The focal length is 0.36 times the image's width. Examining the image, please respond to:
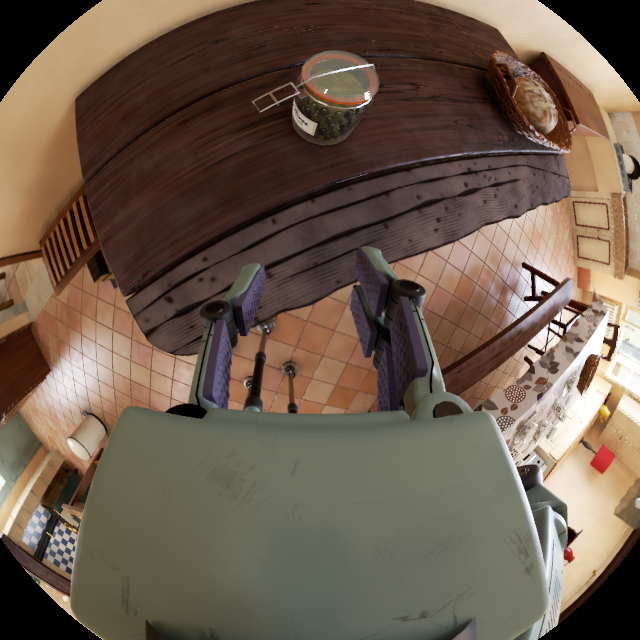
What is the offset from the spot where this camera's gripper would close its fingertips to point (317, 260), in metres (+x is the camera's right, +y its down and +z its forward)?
(0.002, -0.078, 0.231)

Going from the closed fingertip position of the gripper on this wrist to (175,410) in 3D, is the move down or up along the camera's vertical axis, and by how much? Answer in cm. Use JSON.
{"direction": "down", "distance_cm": 4.0}

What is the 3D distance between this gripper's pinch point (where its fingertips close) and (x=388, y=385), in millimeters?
70

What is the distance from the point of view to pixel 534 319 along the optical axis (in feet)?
3.310

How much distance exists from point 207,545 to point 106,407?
86.43 inches

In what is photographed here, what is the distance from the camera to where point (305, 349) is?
131.4cm

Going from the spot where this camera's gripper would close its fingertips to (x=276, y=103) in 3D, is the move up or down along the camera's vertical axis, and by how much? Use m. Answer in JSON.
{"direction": "up", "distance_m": 0.211}

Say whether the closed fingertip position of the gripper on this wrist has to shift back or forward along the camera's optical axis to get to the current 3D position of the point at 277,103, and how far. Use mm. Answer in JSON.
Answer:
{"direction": "forward", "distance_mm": 38}

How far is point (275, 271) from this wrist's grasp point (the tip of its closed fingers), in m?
0.242

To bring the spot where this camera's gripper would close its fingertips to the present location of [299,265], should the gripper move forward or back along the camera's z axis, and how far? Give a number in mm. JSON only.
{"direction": "forward", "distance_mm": 229}

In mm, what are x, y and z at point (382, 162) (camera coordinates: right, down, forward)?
(105, -264, 320)

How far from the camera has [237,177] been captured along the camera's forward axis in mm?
297

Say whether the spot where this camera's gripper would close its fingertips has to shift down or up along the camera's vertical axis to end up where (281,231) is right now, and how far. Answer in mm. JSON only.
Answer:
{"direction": "up", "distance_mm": 120}

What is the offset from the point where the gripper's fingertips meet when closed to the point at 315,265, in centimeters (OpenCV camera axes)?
(-0.1, -7.0, 23.4)

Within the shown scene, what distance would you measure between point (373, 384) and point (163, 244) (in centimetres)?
142.7

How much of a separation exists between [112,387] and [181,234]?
1698mm

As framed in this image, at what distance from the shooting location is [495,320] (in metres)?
1.508

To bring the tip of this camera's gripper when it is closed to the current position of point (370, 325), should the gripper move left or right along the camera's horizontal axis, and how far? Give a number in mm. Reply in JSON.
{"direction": "right", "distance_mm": 31}

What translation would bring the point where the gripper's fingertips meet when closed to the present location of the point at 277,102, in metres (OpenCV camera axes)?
(-0.039, -0.212, 0.037)

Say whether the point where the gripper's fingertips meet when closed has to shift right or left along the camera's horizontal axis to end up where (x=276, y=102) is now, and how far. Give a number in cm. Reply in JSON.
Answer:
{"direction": "left", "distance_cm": 4.0}
